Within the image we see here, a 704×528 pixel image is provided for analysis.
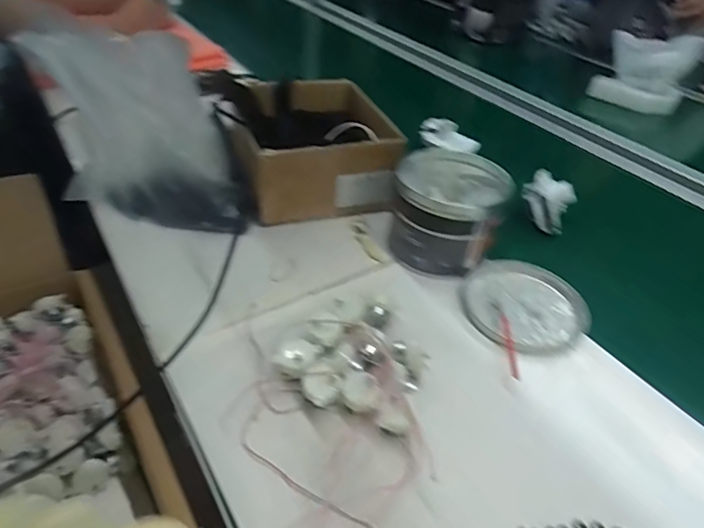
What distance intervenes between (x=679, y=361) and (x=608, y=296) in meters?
0.155

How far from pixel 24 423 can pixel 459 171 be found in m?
0.563

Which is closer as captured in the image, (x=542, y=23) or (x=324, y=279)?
(x=324, y=279)

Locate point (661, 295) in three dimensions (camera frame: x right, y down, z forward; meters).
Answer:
(0.551, 0.056, 0.846)

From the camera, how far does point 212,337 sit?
0.446 m

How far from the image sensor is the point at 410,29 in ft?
5.550

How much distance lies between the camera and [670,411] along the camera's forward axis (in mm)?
442

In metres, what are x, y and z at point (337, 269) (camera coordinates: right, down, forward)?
(-0.017, 0.006, 0.542)

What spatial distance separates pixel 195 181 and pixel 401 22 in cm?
138.7

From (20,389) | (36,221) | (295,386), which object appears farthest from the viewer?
(36,221)

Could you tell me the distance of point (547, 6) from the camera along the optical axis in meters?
1.497

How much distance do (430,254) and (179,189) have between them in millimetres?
356

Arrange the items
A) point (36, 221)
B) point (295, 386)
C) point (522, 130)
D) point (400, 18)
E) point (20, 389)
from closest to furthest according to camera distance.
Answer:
point (295, 386), point (20, 389), point (36, 221), point (522, 130), point (400, 18)

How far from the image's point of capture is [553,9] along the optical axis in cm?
150.1

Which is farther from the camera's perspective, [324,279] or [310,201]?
[310,201]

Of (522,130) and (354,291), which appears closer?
(354,291)

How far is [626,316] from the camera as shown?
2.898 feet

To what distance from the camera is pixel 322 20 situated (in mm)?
1662

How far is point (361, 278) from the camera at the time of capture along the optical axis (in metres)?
0.533

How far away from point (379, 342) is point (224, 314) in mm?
159

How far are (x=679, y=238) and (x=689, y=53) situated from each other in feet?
1.461

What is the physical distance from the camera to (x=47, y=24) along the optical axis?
0.552 meters

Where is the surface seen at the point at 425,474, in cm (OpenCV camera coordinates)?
(5.4, 15.5, 34.9)
